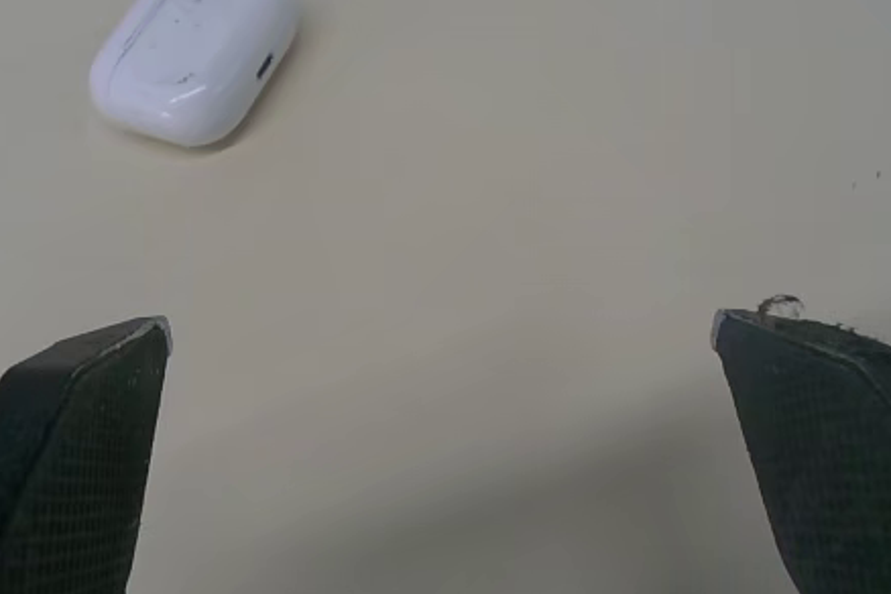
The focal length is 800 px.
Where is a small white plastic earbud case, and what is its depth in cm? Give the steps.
Pixel: (188, 62)
Edges: (131, 9), (260, 92)
Apparent size = √((260 − 131)² + (92 − 9)²) = 153 px
Real size ≈ 3.5 cm
Depth = focal length × real size ÷ apparent size = 800 × 3.5 ÷ 153 = 18.3 cm
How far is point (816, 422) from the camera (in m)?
0.08
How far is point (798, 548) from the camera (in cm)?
8.0
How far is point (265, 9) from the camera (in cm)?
17.3
